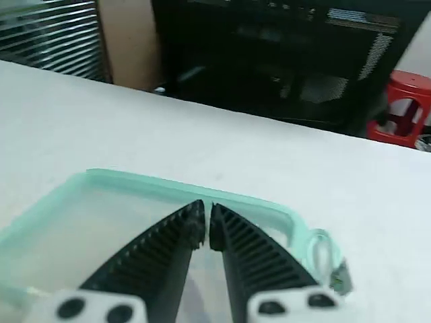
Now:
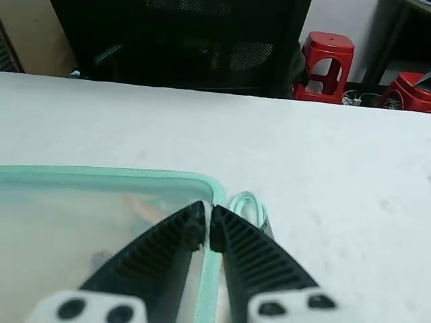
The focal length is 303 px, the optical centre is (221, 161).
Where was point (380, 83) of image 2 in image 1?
out of view
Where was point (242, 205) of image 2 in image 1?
[314, 242]
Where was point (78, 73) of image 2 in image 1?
[162, 90]
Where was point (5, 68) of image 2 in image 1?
[97, 77]
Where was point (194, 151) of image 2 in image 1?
[268, 178]
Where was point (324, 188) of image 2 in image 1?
[406, 240]
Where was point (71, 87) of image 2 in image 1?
[159, 102]
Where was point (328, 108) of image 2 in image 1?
[414, 153]
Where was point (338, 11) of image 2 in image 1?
[423, 52]
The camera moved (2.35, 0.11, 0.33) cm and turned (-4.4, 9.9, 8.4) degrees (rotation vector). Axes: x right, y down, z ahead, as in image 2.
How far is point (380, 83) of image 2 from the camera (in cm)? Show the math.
Same point in image 1: out of view, so can't triangulate
Depth: about 182.1 cm
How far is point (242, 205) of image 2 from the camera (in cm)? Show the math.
Same point in image 1: (314, 242)
Lens distortion: small
With the camera's turn undone = (314, 242) rotated by (4.4, -9.9, -8.4) degrees = (267, 205)
Parallax in x = 267 - 242 = 25 px
Pixels from centre = 267 - 221 = 46 px
Depth = (focal length * move right - pixels from centre * move ahead) / parallax = (303 * 2.35 - 46 * 0.33) / 25 = (712.05 - 15.18) / 25 = 696.87 / 25 = 27.9 cm
